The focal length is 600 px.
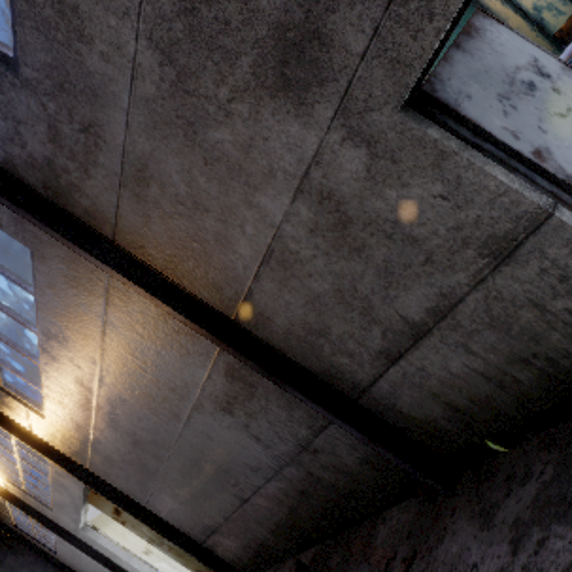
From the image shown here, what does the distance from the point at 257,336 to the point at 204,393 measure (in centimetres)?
178

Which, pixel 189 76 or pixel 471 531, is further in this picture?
pixel 471 531

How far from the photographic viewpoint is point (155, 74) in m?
3.93

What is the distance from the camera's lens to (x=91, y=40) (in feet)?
13.1

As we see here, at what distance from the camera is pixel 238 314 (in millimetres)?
5487

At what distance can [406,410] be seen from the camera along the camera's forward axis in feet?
17.2

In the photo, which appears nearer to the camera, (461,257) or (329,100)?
(329,100)

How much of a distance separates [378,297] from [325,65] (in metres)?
1.77

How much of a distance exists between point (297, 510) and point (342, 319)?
4422 millimetres

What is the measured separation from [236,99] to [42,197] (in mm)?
2790

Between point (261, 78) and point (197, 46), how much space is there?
0.45m

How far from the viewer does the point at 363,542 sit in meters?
6.76

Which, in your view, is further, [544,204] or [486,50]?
[486,50]

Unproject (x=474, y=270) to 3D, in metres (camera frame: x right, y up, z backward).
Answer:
(1.20, 0.10, -3.76)

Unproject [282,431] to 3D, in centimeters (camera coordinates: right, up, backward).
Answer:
(-3, -160, -675)

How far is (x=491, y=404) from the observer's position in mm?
4612

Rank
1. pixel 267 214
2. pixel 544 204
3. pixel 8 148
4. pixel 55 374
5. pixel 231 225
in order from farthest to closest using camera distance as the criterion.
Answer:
1. pixel 55 374
2. pixel 8 148
3. pixel 231 225
4. pixel 267 214
5. pixel 544 204

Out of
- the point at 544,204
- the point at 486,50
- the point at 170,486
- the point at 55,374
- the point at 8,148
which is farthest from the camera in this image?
the point at 170,486

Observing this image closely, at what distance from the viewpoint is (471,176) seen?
3294mm

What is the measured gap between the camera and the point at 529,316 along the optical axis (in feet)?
12.5

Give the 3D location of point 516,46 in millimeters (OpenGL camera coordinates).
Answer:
(1522, 1582, -3859)

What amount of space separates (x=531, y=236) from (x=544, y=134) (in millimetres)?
616

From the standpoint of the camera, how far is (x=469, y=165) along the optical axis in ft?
10.7
